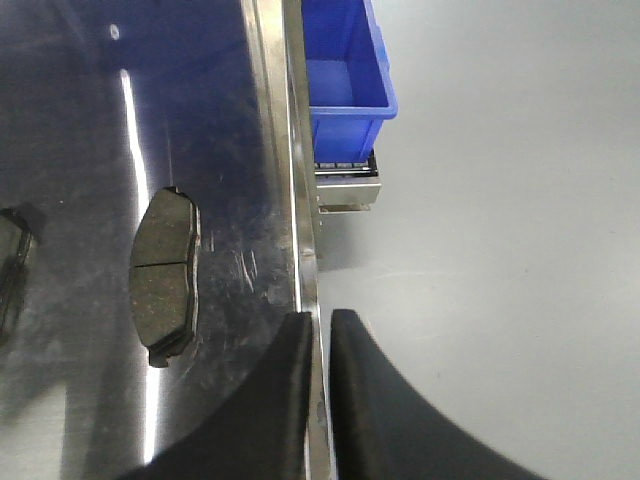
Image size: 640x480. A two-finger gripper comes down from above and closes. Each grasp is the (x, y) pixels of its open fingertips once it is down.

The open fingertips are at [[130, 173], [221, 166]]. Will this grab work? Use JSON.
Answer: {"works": false, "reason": "misses"}

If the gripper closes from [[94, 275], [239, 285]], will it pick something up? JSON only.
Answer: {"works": true}

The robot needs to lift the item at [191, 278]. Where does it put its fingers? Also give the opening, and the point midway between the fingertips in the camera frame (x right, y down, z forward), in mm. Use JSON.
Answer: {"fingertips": [[116, 271], [217, 264]], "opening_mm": 60, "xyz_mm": [-93, 26, 297]}

